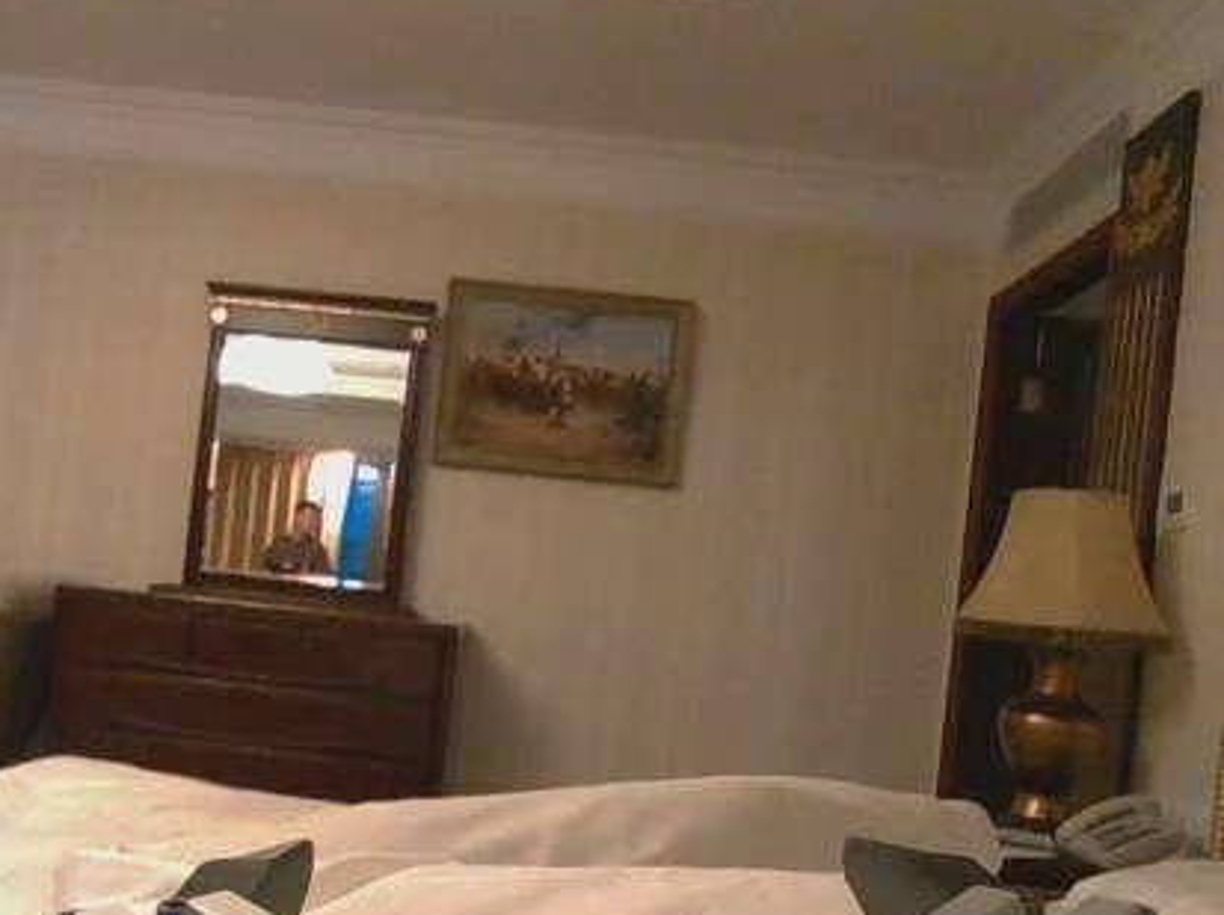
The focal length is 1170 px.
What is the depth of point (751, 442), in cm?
366.2
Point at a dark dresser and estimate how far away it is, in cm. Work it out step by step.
Pixel: (312, 700)
Edges: (56, 677), (445, 713)
Size in pixels = √((445 - 56)² + (713 - 677)²) = 391 px
Real size ≈ 108.6 cm
Depth = focal length × real size / size in pixels = 1170 × 108.6 / 391 = 325.0 cm
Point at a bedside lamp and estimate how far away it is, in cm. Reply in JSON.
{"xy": [1062, 587], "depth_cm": 228.8}
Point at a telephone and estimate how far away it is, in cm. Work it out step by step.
Pixel: (1127, 830)
Edges: (1060, 847), (1169, 820)
Size in pixels = √((1169 - 1060)² + (847 - 820)²) = 112 px
Real size ≈ 18.9 cm
Depth = focal length × real size / size in pixels = 1170 × 18.9 / 112 = 197.4 cm
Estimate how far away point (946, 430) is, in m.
3.65
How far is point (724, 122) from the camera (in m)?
3.48
